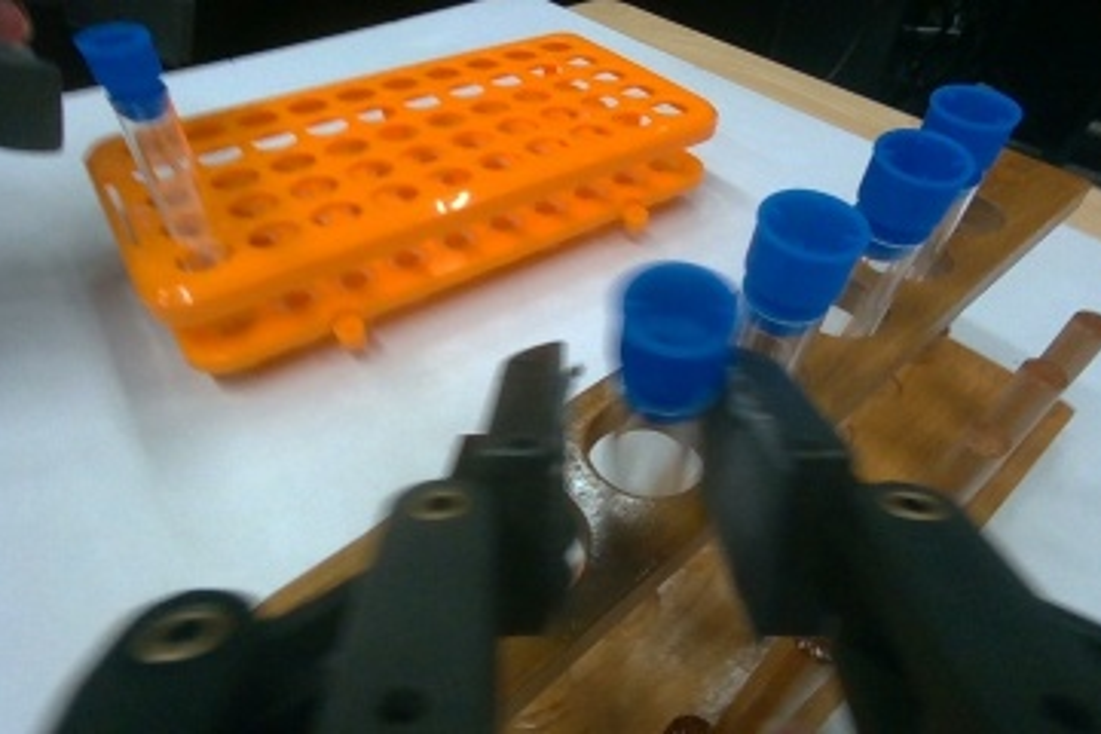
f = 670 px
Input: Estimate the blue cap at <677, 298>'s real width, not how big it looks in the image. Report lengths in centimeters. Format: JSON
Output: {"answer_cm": 1.2}
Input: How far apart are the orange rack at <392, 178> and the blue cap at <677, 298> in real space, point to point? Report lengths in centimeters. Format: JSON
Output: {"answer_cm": 20.5}
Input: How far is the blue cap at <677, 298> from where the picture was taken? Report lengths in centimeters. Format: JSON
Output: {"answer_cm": 7.3}
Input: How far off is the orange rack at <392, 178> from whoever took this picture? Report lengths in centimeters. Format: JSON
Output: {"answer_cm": 25.1}
